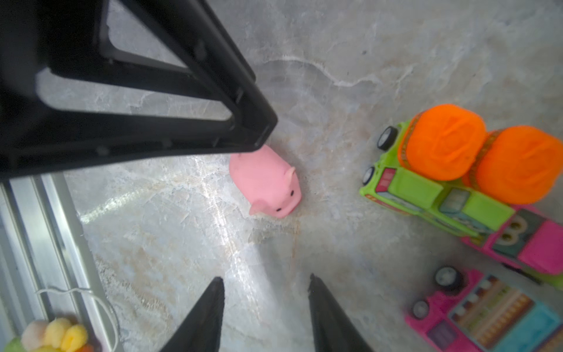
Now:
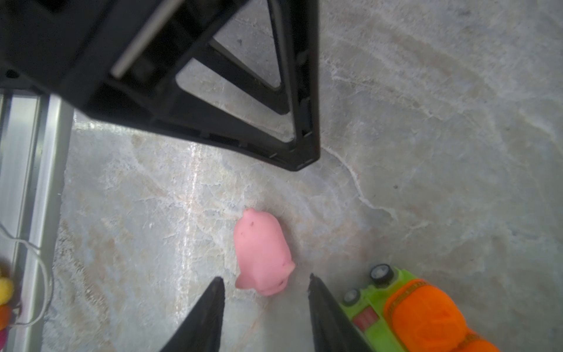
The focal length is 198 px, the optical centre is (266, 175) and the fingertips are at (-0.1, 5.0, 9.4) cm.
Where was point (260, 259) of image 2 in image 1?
[262, 181]
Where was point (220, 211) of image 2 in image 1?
[216, 171]
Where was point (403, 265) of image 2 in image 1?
[405, 119]
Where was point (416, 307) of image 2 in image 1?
[423, 132]
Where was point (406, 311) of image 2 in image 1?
[416, 142]
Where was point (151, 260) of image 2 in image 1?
[180, 247]
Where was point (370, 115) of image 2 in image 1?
[307, 1]
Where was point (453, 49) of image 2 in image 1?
out of view
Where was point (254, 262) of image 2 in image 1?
[258, 186]
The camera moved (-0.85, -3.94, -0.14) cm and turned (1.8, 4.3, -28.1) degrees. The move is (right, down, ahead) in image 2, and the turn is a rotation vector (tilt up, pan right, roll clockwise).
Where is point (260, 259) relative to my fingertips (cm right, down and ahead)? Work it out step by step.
Same point in image 1: (262, 181)
Lens distortion: small
With the camera's turn undone = (262, 181) rotated by (-1.8, -4.3, 28.1) degrees = (244, 181)
Parallax in y = 181 − 259 = -78 px
Pixels from centre = 181 − 175 = 6 px
Depth = (focal length × move down − pixels from centre × move ahead) ÷ parallax = (198 × (-3.94) − 6 × (-0.14)) ÷ (-78) = (-780.12 − (-0.84)) ÷ (-78) = -779.28 ÷ (-78) = 10.0 cm
Right of the camera ≈ -0.3 cm
Down from the camera ≈ 4.0 cm
From the fingertips = (right, down, depth) − fingertips = (-0.3, 4.0, 10.0) − (-0.1, 5.0, 9.4) = (-0.2, -1.0, 0.6) cm
Between the fingers? maybe
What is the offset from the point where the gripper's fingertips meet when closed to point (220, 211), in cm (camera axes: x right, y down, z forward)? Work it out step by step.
Same point in image 1: (216, 171)
Lens distortion: small
With the camera's turn undone = (216, 171) rotated by (-1.8, -4.3, 28.1) degrees = (207, 150)
Parallax in y = 150 − 211 = -61 px
Pixels from centre = 150 − 175 = -25 px
Depth = (focal length × move down − pixels from centre × move ahead) ÷ parallax = (198 × (-3.94) − (-25) × (-0.14)) ÷ (-61) = (-780.12 − 3.5) ÷ (-61) = -783.62 ÷ (-61) = 12.8 cm
Right of the camera = (x − centre x) × depth ÷ focal length = (220 − 266) × 12.8 ÷ 198 = -3.0 cm
Down from the camera = (y − centre y) × depth ÷ focal length = (211 − 175) × 12.8 ÷ 198 = 2.3 cm
From the fingertips = (right, down, depth) − fingertips = (-3.0, 2.3, 12.8) − (-0.1, 5.0, 9.4) = (-2.9, -2.7, 3.4) cm
Between the fingers? no
